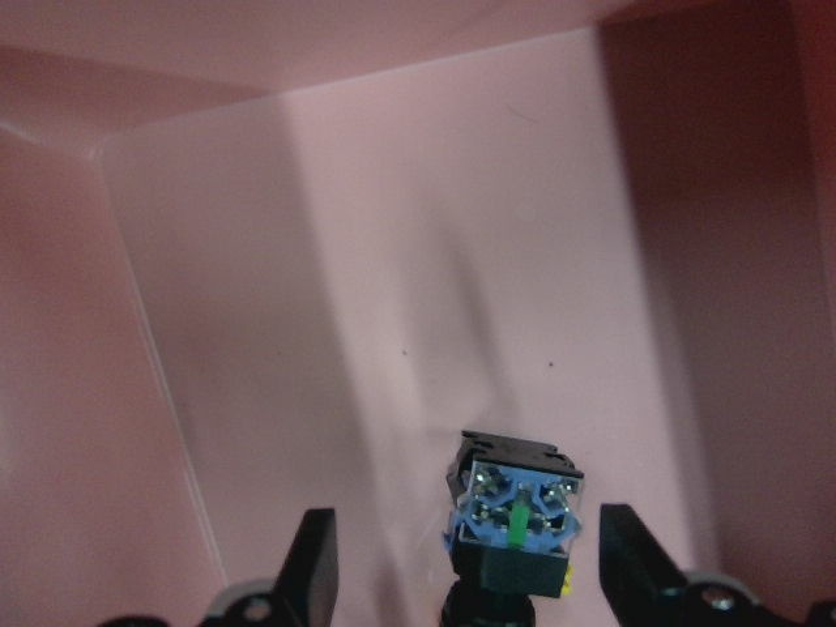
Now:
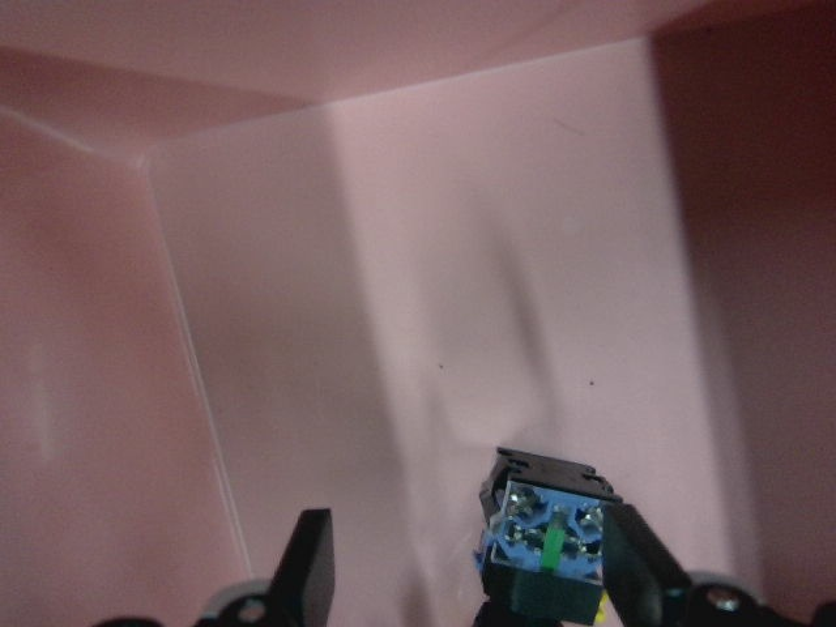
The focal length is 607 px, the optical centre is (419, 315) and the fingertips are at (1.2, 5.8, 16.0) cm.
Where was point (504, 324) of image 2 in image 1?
[464, 310]
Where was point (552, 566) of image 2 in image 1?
[518, 542]
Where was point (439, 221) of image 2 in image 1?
[397, 210]
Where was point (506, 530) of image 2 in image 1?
[473, 510]
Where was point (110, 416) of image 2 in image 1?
[73, 415]
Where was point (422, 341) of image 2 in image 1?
[385, 329]
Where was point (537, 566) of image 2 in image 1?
[504, 543]
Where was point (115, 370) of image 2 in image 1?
[76, 368]
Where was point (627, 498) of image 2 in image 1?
[588, 474]
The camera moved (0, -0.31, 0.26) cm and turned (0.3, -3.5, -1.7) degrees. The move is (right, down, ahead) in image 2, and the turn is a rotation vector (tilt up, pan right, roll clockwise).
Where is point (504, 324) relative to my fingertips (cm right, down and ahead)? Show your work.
In image 1: (464, 310)
Lens distortion: small
Without the rotation = (464, 310) rotated by (-0.3, 3.5, 1.7) degrees = (502, 315)
Disparity in y = 315 - 324 = -9 px, too small to triangulate
Depth: about 19.0 cm
Right of the camera = (x - centre x) * depth / focal length = (504 - 419) * 19.0 / 607 = 2.7 cm
Down from the camera = (y - centre y) * depth / focal length = (324 - 315) * 19.0 / 607 = 0.3 cm
From the fingertips = (right, down, depth) - fingertips = (2.7, 0.3, 19.0) - (1.2, 5.8, 16.0) = (1.5, -5.5, 3.0) cm
Between the fingers? no
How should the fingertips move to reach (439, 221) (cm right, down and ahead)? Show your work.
In image 1: (397, 210)
Lens distortion: small
Without the rotation = (397, 210) rotated by (-0.3, 3.5, 1.7) degrees = (437, 213)
Disparity in y = 213 - 221 = -8 px, too small to triangulate
Depth: about 18.7 cm
Right of the camera = (x - centre x) * depth / focal length = (439 - 419) * 18.7 / 607 = 0.6 cm
Down from the camera = (y - centre y) * depth / focal length = (221 - 315) * 18.7 / 607 = -2.9 cm
From the fingertips = (right, down, depth) - fingertips = (0.6, -2.9, 18.7) - (1.2, 5.8, 16.0) = (-0.6, -8.7, 2.7) cm
Between the fingers? no
